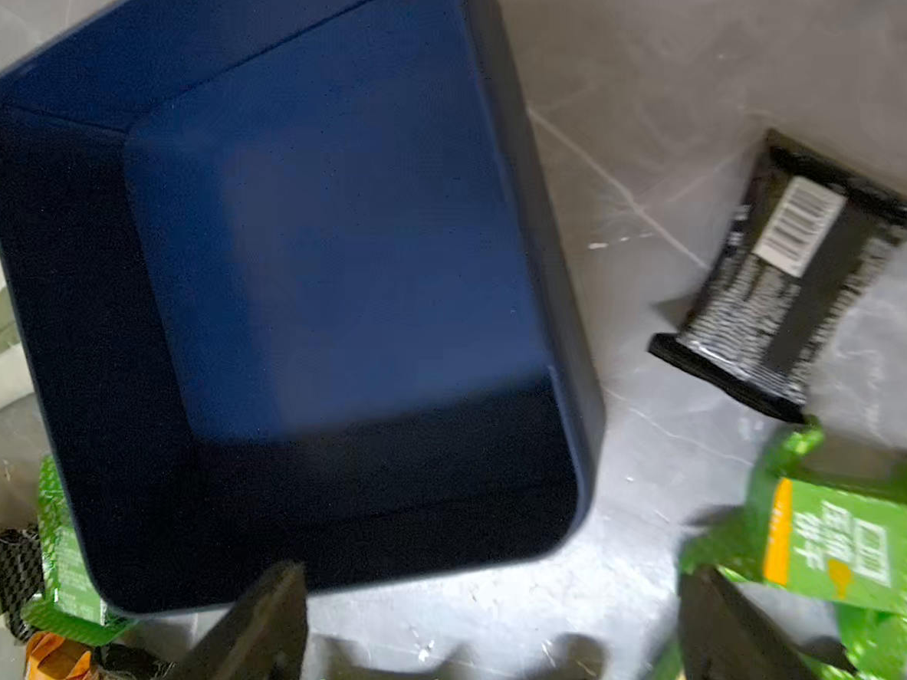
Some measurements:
Operator: In this wrist-cam shot, is the dark blue storage box at <265, 183> on the left or the right side of the fingers?
Robot: Left.
Operator: How far does the hand have to reach forward to get level with the black packet at <817, 231>? Round it.
Robot: Estimated 9 cm.
Operator: With depth held fixed, what translation aligns the gripper with the black packet at <817, 231>? Round it.
Robot: Move the gripper 10 cm to the right and 3 cm up.
